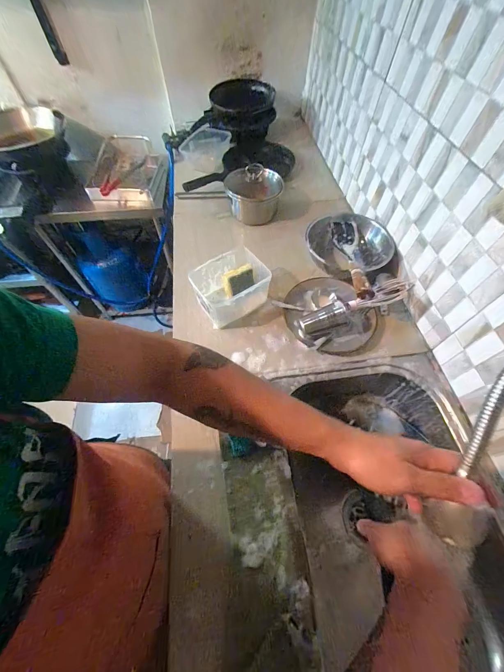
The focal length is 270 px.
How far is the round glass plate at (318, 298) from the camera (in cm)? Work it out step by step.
Edges: (283, 316), (378, 316)
Physical size ~ 23.0 cm
Size in pixels = 378 - 283 = 95 px
Distance = focal length * physical size / size in pixels = 270 * 23.0 / 95 = 65.4 cm
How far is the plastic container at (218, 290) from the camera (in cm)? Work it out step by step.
Edges: (199, 303), (267, 267)
Physical size ~ 18.7 cm
Size in pixels = sqrt((267 - 199)**2 + (303 - 267)**2) = 77 px
Distance = focal length * physical size / size in pixels = 270 * 18.7 / 77 = 65.6 cm
